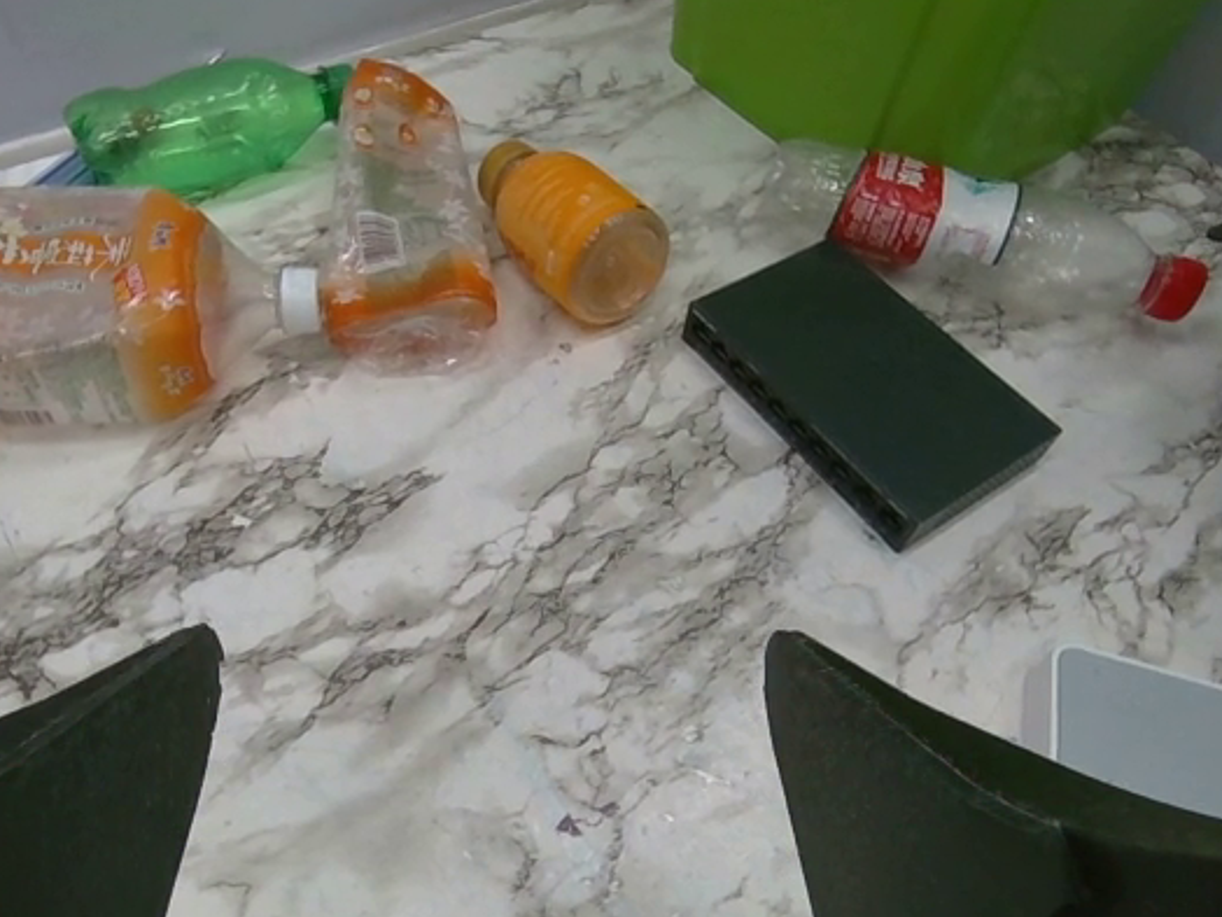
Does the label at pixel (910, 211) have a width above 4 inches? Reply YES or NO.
NO
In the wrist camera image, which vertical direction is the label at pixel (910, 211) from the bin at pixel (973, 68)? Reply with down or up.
down
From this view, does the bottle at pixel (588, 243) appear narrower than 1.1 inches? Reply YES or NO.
NO
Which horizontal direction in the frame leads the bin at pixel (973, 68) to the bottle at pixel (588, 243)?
left
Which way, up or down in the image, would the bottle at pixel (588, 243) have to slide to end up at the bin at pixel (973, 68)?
up
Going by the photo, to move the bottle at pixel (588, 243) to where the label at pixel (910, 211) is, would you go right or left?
right
